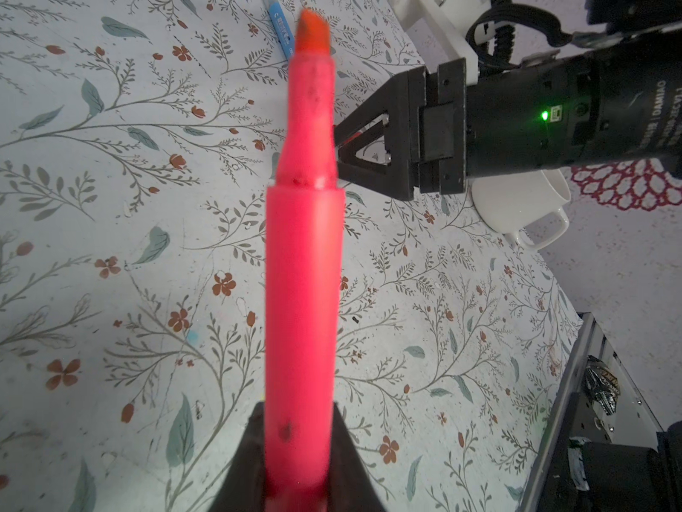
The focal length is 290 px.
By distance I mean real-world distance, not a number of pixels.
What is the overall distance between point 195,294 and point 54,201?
9.4cm

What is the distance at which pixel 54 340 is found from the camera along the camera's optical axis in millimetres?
124

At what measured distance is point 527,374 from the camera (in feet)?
1.271

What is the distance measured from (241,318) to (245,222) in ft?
0.232

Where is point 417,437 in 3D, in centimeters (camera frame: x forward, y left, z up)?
(24.7, -5.9, -13.9)

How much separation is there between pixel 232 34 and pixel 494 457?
46.9 centimetres

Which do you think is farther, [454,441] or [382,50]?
[382,50]

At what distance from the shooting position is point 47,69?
0.530 feet

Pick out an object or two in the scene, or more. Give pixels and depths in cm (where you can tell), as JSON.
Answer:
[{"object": "pink pen", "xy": [305, 283]}, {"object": "white mug", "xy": [519, 199], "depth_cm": 43.1}]

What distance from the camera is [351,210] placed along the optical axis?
0.975 ft

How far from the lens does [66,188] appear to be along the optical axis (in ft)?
0.485

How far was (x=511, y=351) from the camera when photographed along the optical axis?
384mm

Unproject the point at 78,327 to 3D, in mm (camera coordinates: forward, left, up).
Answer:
(132, 138, -36)

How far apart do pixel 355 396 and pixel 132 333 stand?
159mm

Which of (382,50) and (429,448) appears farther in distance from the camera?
(382,50)

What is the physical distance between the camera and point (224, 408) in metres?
0.164

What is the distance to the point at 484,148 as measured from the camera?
182mm

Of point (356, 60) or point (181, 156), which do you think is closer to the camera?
point (181, 156)
